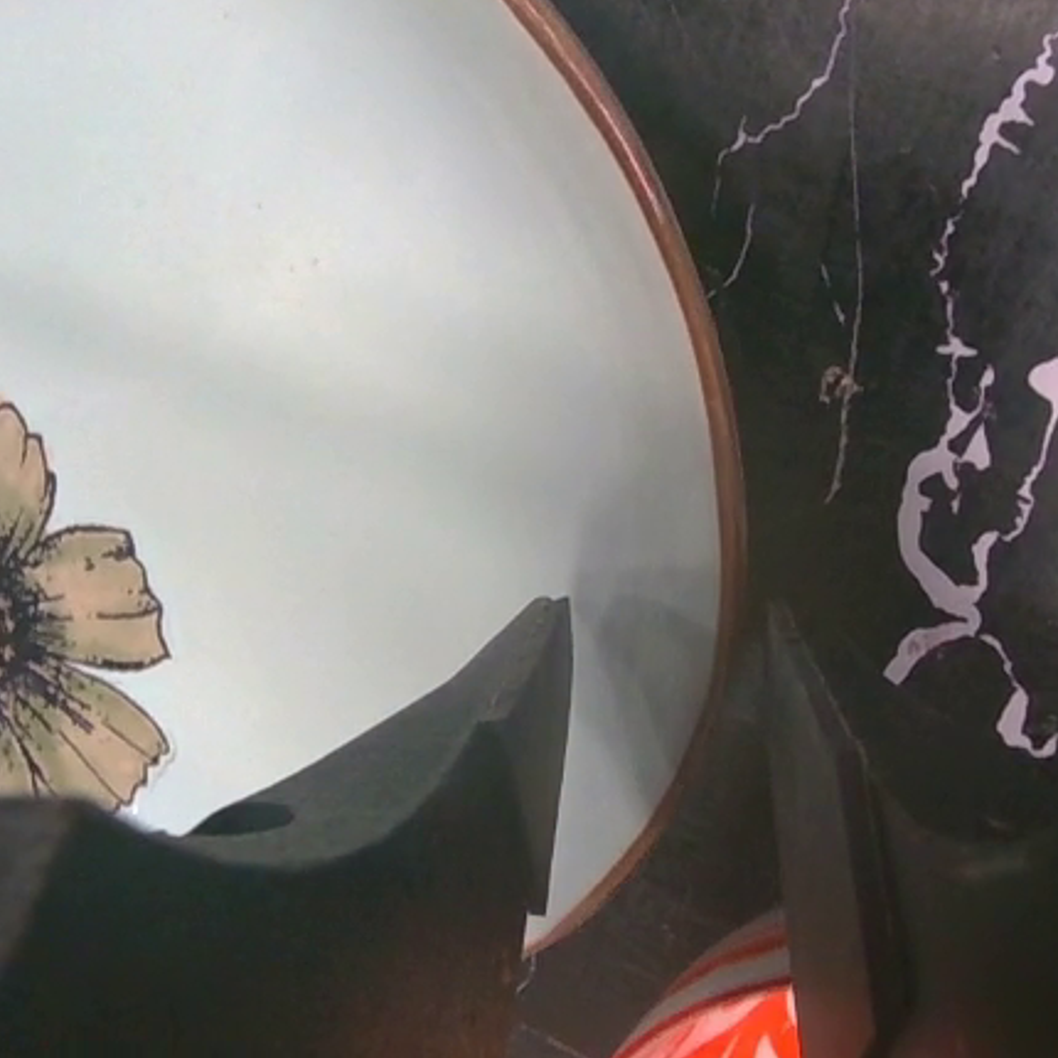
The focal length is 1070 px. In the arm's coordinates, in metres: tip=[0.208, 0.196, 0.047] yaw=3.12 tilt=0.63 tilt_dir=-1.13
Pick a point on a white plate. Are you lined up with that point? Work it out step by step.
White plate: pixel (146, 175)
Spot straight below the gripper: (648, 579)
Offset right in the picture ≈ -0.082 m
Offset up in the picture ≈ 0.057 m
Picture right, in the arm's axes = (cos(yaw), sin(yaw)) = (cos(3.12), sin(3.12)) = (-1.000, 0.022)
Picture up, in the arm's axes = (-sin(yaw), cos(yaw)) = (-0.022, -1.000)
Move = offset right * picture right + offset up * picture up = -0.082 * (-1.000, 0.022) + 0.057 * (-0.022, -1.000) = (0.081, -0.059) m
Target = tip + move = (0.208, 0.196) + (0.081, -0.059) = (0.289, 0.137) m
Distance to move = sqrt(0.081^2 + (-0.059)^2) = 0.100 m
Lined up (within 0.02 m)? 0.100 >= 0.02, so no
